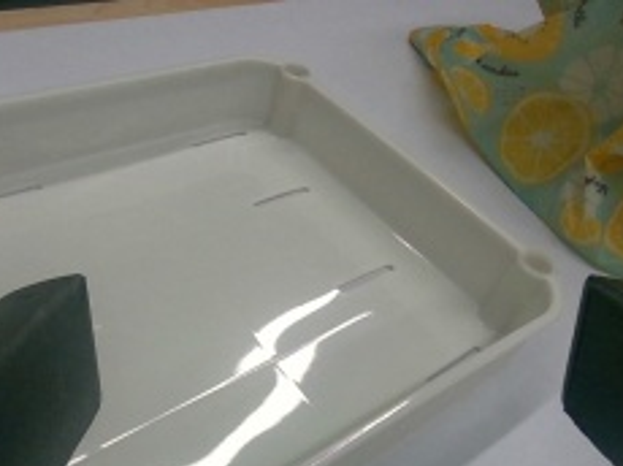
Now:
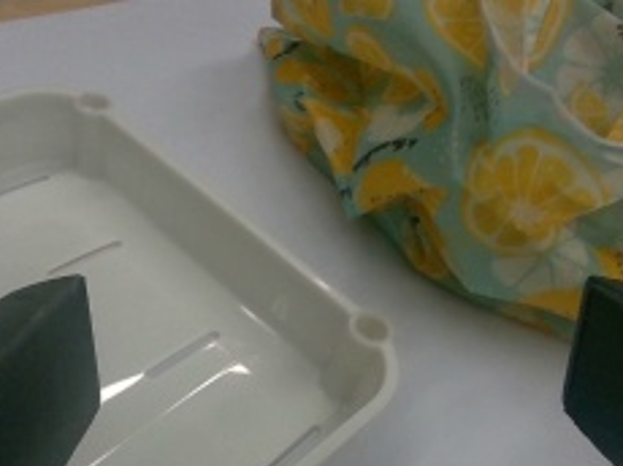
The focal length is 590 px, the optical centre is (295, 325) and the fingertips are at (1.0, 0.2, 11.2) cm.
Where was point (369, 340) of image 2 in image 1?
[538, 272]
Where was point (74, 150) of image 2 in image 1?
[269, 111]
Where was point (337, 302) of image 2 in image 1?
[508, 242]
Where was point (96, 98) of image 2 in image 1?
[298, 68]
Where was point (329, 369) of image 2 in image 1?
[490, 302]
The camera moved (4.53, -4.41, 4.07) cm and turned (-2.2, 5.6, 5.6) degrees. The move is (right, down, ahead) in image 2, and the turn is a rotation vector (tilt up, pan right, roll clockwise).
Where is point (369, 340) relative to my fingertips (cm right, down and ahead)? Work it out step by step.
In image 1: (538, 272)
Lens distortion: small
With the camera's turn undone = (538, 272) rotated by (2.2, -5.6, -5.6) degrees = (467, 231)
Disparity in y = 231 − 340 = -109 px
Pixels from centre = 231 − 325 = -94 px
Depth = (focal length × move down − pixels from centre × move ahead) / disparity = (590 × (-4.41) − (-94) × 4.07) / (-109) = (-2601.9 − (-382.58)) / (-109) = -2219.32 / (-109) = 20.4 cm
Right of the camera = (x − centre x) × depth / focal length = (369 − 295) × 20.4 / 590 = 2.6 cm
Down from the camera = (y − centre y) × depth / focal length = (340 − 325) × 20.4 / 590 = 0.5 cm
From the fingertips = (right, down, depth) − fingertips = (2.6, 0.5, 20.4) − (1.0, 0.2, 11.2) = (1.6, 0.3, 9.2) cm
Between the fingers? no
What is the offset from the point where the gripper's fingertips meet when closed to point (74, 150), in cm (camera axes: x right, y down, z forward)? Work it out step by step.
In image 1: (269, 111)
Lens distortion: small
With the camera's turn undone = (269, 111) rotated by (2.2, -5.6, -5.6) degrees = (188, 89)
Disparity in x = 188 − 74 = 114 px
Pixels from centre = 188 − 295 = -107 px
Depth = (focal length × move right − pixels from centre × move ahead) / disparity = (590 × 4.53 − (-107) × 4.07) / 114 = (2672.7 − (-435.49)) / 114 = 3108.19 / 114 = 27.3 cm
Right of the camera = (x − centre x) × depth / focal length = (74 − 295) × 27.3 / 590 = -10.2 cm
Down from the camera = (y − centre y) × depth / focal length = (150 − 325) × 27.3 / 590 = -8.1 cm
From the fingertips = (right, down, depth) − fingertips = (-10.2, -8.1, 27.3) − (1.0, 0.2, 11.2) = (-11.2, -8.3, 16.1) cm
Between the fingers? no
